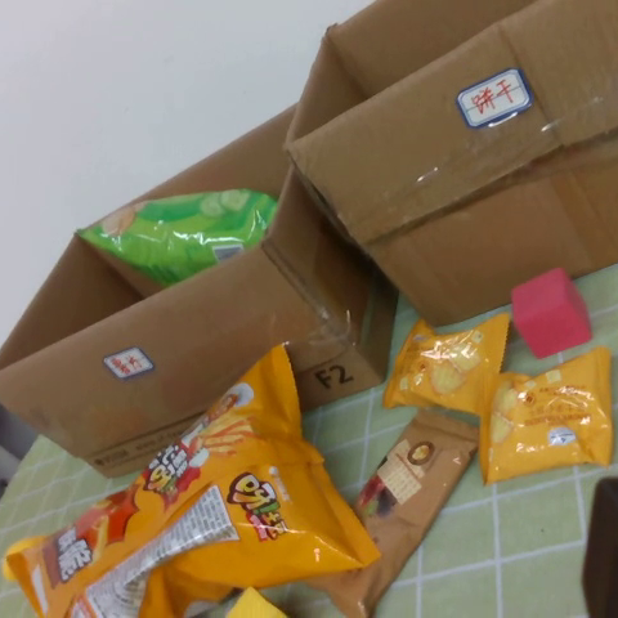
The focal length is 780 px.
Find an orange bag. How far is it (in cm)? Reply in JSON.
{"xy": [237, 507], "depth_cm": 45.3}
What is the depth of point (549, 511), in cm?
43.0
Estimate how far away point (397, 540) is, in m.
0.461
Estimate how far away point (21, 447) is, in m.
1.041
